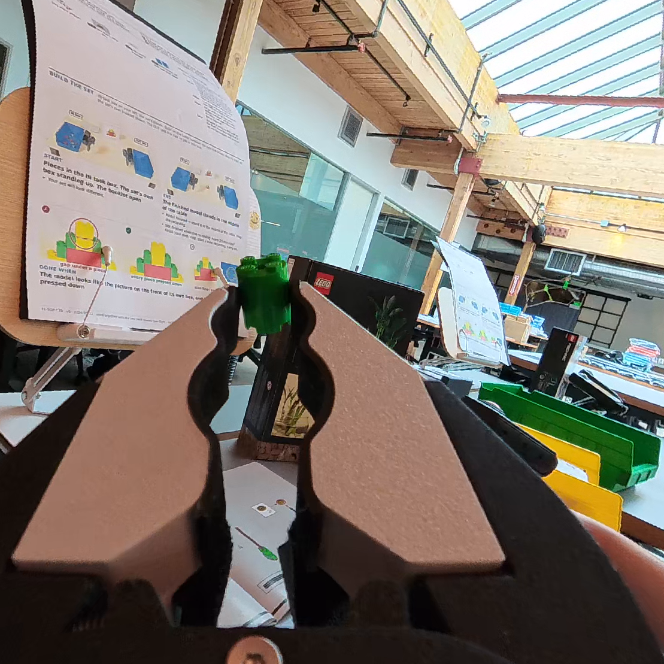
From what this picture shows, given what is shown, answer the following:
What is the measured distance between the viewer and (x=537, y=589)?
0.213 feet

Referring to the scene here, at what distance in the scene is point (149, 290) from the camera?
490 mm

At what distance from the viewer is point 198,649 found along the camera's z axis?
50 mm

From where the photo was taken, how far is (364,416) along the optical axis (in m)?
0.088

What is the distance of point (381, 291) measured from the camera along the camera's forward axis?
658 millimetres

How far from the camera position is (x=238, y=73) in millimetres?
3284

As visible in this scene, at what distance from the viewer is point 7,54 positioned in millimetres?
3530

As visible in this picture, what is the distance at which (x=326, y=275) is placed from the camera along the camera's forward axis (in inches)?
23.51
